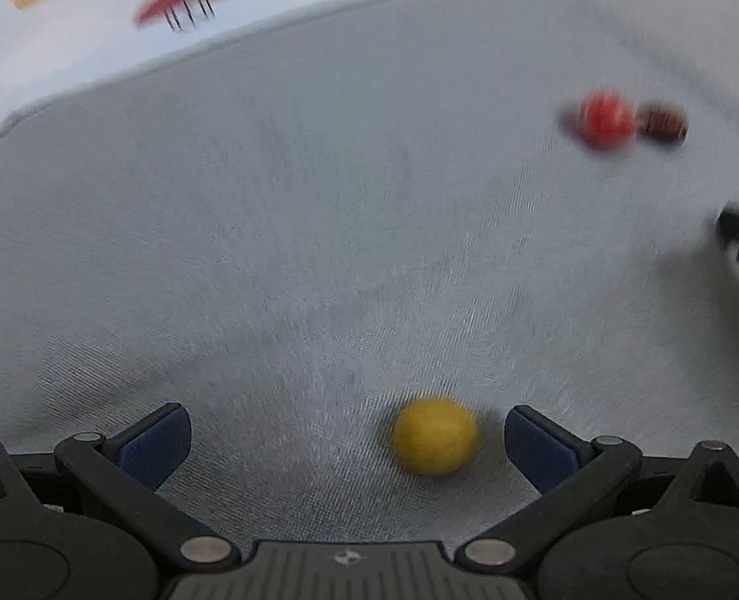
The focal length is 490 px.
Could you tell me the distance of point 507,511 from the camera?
0.138 meters

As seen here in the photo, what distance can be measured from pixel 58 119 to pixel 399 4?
0.735ft

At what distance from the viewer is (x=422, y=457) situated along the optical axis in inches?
5.44

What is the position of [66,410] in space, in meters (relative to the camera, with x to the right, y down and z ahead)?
(-0.113, 0.042, 0.152)

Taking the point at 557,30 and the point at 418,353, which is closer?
the point at 418,353

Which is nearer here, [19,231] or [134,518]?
[134,518]

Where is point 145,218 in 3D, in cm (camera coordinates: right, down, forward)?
(-9.8, -3.6, 19.3)

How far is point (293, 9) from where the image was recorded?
0.268 metres

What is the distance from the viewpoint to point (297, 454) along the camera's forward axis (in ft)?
0.484

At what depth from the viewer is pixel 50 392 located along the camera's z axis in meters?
0.155

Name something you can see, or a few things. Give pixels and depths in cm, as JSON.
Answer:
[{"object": "red fruit", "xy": [606, 122], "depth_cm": 20.5}, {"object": "dark brown fruit", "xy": [663, 123], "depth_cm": 20.9}, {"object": "yellow fruit", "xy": [434, 435], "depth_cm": 13.7}]

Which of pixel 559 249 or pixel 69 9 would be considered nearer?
pixel 559 249

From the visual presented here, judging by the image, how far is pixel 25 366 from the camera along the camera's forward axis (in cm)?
16.0

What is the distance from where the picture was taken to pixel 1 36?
0.242 meters

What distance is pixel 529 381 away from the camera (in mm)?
157

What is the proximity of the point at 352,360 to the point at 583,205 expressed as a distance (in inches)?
4.75

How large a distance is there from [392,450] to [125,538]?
0.333ft

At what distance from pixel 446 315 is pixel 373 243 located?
40 millimetres
